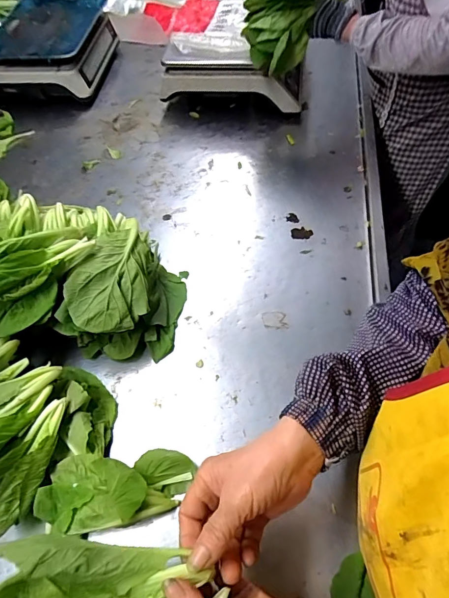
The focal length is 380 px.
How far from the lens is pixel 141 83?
39.16 inches

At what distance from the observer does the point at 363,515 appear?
288mm

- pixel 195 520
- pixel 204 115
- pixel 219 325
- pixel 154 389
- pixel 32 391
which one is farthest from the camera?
pixel 204 115

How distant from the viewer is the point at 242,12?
2.917 ft

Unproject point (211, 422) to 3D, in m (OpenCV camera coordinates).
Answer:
(-0.016, 0.158, 0.475)

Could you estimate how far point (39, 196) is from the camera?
774mm

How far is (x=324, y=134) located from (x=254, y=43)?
21.8 centimetres

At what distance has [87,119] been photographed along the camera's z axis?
0.92 metres

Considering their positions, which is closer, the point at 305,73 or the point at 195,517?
the point at 195,517

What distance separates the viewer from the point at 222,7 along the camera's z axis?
0.92 meters

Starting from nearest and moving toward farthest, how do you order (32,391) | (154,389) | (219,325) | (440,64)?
(32,391) → (154,389) → (219,325) → (440,64)

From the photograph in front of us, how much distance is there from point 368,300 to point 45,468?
0.47 metres

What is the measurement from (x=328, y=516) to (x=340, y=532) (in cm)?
2.0

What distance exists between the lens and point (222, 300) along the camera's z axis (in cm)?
58.4

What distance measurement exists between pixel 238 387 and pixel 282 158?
19.58 inches

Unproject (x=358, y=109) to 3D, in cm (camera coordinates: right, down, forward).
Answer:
(29.7, -41.6, 84.4)

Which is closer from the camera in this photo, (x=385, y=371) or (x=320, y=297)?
(x=385, y=371)

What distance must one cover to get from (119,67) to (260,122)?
18.01 inches

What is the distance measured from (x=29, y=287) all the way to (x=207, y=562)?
35.2 centimetres

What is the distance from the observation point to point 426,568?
211mm

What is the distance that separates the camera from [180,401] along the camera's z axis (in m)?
0.49

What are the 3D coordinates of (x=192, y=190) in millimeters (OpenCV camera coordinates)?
(-60, -207, 737)

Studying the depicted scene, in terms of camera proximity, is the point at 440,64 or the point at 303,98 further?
the point at 303,98
